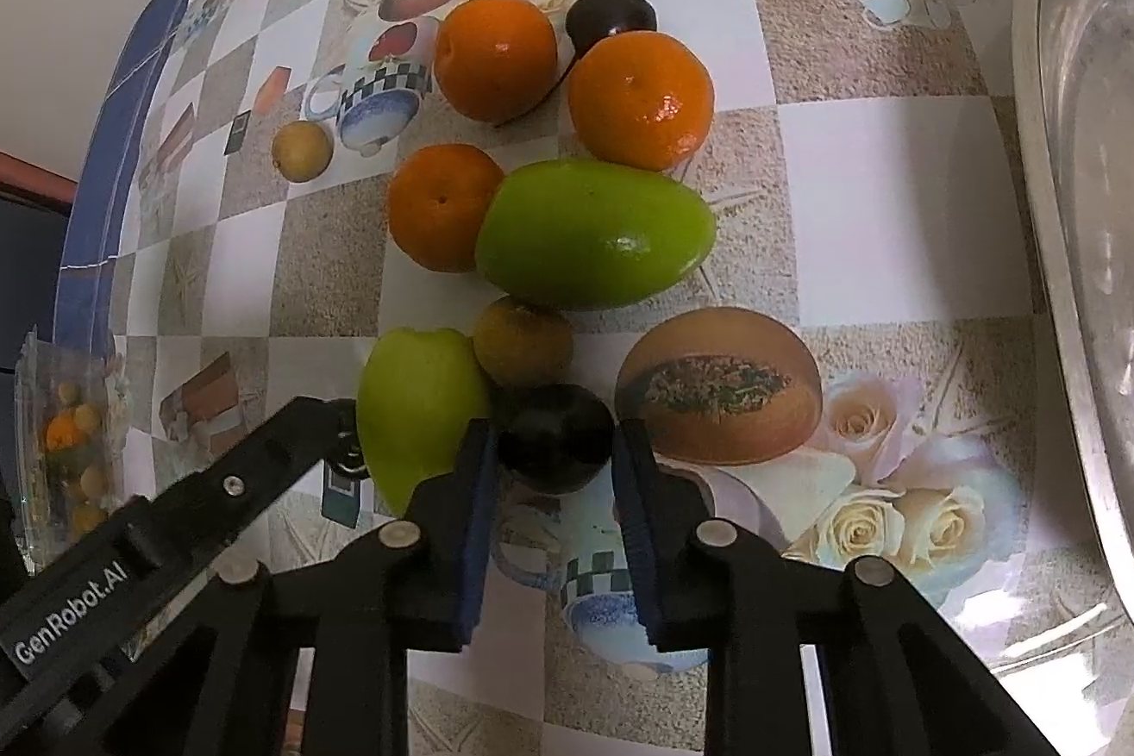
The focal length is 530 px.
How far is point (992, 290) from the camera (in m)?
0.098
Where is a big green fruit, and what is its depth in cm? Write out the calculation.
Position in the image: (573, 234)
Opposite edges: (486, 215), (701, 261)
Span in pixels = sqrt((701 - 486)^2 + (261 - 215)^2) = 220 px
Physical span ≈ 5.1 cm
Distance = focal length * physical span / span in pixels = 530 * 5.1 / 220 = 12.3 cm
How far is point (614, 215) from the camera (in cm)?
11.2
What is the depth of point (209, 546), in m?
0.094
